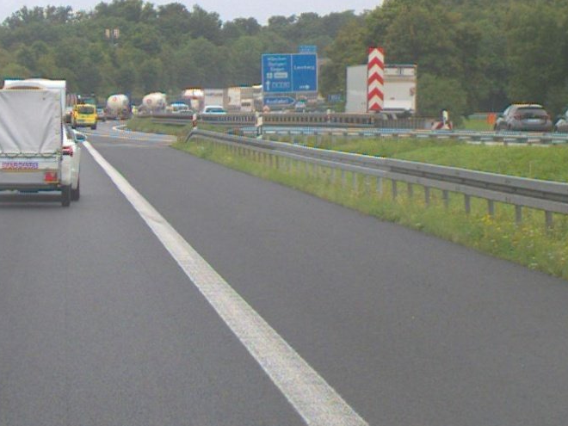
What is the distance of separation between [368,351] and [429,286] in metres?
6.91

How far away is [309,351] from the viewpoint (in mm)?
18238

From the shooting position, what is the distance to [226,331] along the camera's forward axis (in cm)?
1967

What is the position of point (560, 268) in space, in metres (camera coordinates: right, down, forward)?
(2.62, 0.52, 28.23)

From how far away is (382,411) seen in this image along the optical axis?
14.8m

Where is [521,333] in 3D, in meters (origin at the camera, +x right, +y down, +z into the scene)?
(1.59, 0.80, 19.98)

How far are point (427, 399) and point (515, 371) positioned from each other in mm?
1965

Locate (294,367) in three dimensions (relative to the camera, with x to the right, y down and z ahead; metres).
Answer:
(0.06, 0.89, 17.13)

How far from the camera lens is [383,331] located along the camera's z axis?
1988 centimetres

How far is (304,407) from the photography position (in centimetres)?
1467

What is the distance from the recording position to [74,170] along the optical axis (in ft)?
143

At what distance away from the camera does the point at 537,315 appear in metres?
21.6

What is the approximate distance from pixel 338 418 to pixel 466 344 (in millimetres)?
4641

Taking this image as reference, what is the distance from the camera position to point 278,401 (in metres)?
15.3

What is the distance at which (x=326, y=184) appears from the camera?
56839mm
